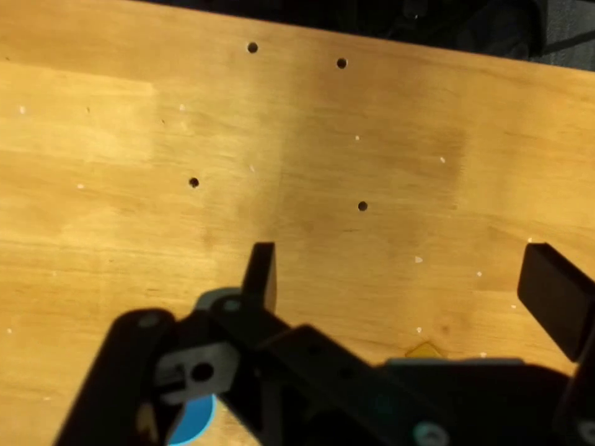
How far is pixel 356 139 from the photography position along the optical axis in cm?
42.7

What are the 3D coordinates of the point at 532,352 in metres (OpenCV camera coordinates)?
(0.240, 0.132, 0.452)

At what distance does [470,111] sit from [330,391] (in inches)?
15.72

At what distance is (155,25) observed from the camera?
41.6 centimetres

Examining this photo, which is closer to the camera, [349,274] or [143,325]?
[143,325]

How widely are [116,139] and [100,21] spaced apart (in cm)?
10.3

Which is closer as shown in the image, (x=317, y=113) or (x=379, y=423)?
(x=379, y=423)

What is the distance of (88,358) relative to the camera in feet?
1.522

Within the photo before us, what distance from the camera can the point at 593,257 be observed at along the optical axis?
437mm

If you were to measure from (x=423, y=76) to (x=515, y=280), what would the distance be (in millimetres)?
219

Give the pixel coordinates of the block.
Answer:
(425, 352)

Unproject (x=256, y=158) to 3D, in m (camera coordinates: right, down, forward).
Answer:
(-0.038, -0.061, 0.432)

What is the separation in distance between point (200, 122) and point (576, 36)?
114.0 centimetres

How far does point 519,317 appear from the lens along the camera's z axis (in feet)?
1.468

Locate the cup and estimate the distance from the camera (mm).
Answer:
(196, 419), 403 mm

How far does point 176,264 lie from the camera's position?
1.468ft

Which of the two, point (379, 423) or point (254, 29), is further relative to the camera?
point (254, 29)

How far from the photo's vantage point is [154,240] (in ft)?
1.459

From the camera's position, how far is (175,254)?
44.6 cm
